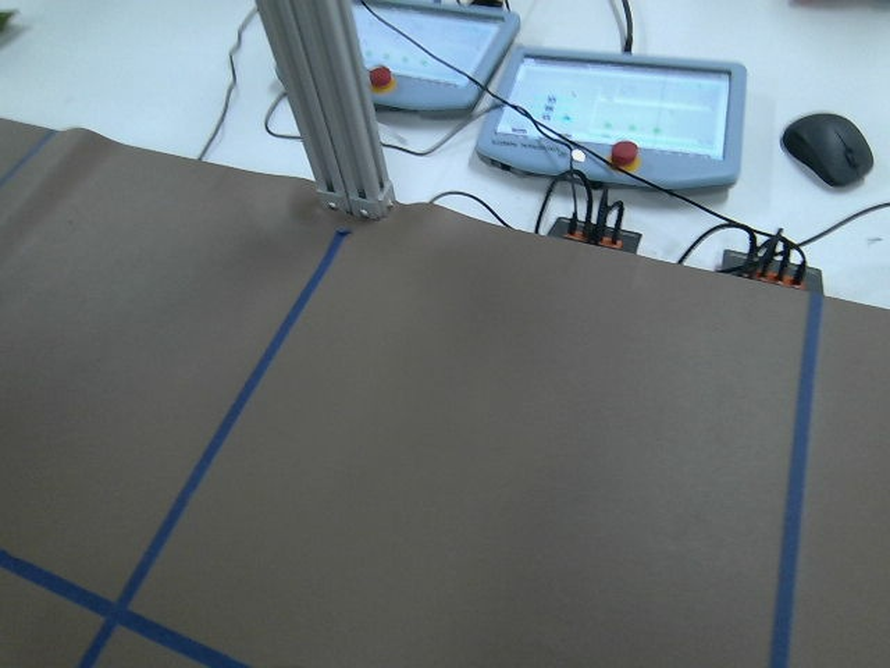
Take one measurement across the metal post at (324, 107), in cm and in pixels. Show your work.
Physical span ≈ 6.4 cm
Edge pixels: (294, 114), (369, 97)
Span in pixels = √((369 − 294)² + (114 − 97)²) = 77 px
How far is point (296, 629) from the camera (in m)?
0.404
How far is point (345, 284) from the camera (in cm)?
56.1
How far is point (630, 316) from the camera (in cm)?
51.6
